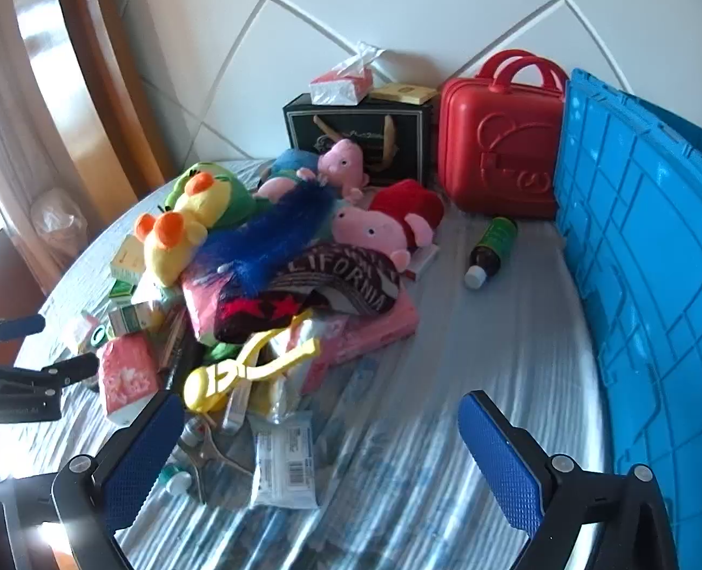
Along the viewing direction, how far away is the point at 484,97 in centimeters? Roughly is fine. 42 cm or so.
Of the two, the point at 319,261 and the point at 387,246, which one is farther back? The point at 387,246 is deeper.
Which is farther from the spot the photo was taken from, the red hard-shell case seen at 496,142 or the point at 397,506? The red hard-shell case seen at 496,142 is further away.
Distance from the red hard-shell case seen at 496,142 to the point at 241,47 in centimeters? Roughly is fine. It's about 61 cm.
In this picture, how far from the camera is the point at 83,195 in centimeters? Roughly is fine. 99 cm or so.
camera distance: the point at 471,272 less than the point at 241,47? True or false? true
